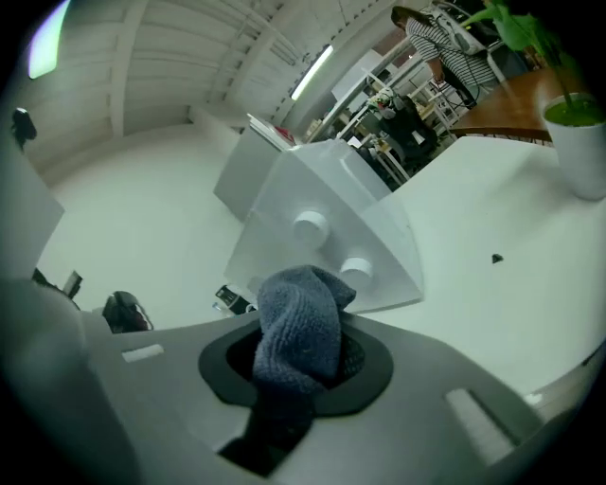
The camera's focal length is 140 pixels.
How far from the camera would you say pixel (354,234) is? (in metres) Number only.
Answer: 0.152
How much distance separates the camera from pixel (398,135)? (in metres) Number only.
Answer: 1.238
What's the range from the camera to pixel (229,145)? (in metres) Number only.
Answer: 1.247
does the camera sit more than 0.6 m from pixel (214,120)
Reply YES or NO.
Answer: YES
